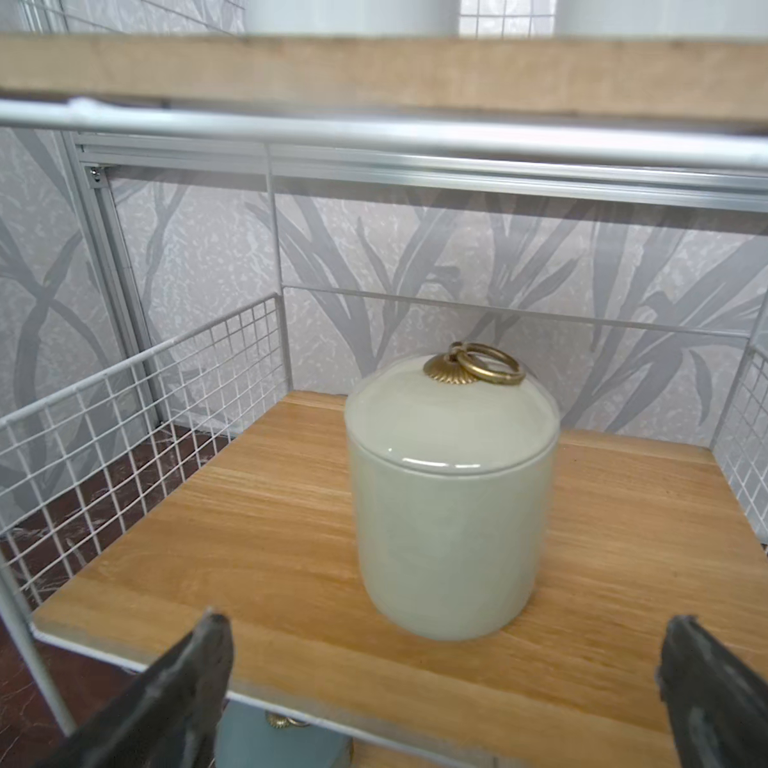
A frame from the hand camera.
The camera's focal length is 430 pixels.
The upright beige canister at (454, 504) — how long is it (centimeters)? Digits only.
Answer: 9.6
i wonder if the upright beige canister at (454, 504) is wider than 4.1 cm
Answer: Yes
Range to the upright beige canister at (454, 504) (centimeters)? Digits only.
Answer: 12.9
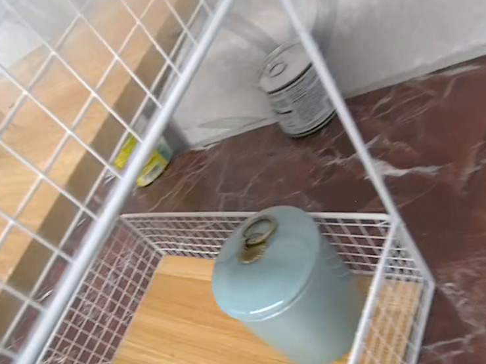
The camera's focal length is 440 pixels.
The grey can at (295, 88) — how long is it (centimeters)? Digits only.
Answer: 9.6
i wonder if the grey can at (295, 88) is wider than 3 cm
Answer: Yes
Range to the grey can at (295, 88) (centimeters)? Digits only.
Answer: 43.9
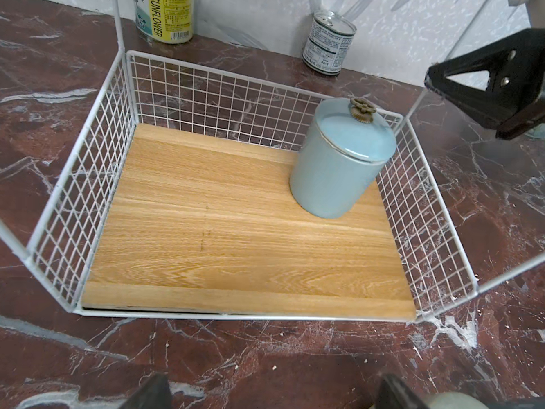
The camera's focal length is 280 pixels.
i wonder if the tin can at (328, 42) is wider than 10 cm
Answer: No
Range to the yellow bottle at (166, 12) (centimeters)? Digits only.
Answer: 37.5
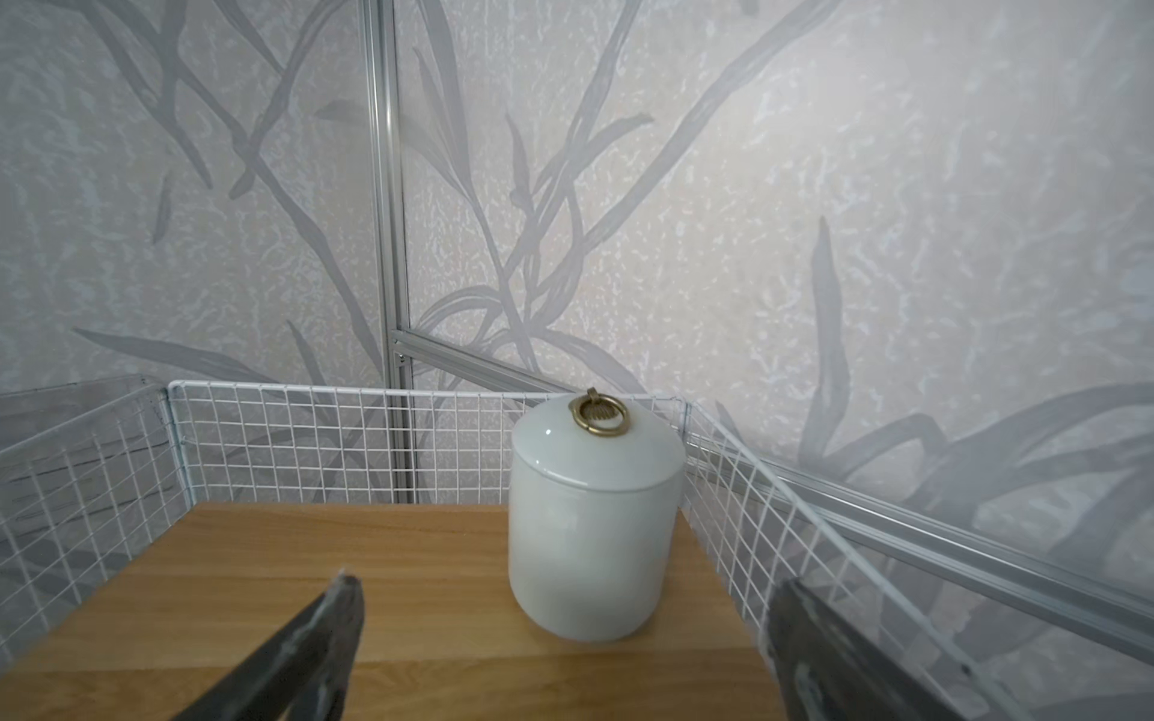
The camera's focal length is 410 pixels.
i wonder if the shelved white tea canister at (594, 530) is wider than 13 cm
Answer: No
Range to the shelved white tea canister at (594, 530) (centimeters)? Digits only.
Answer: 14.8
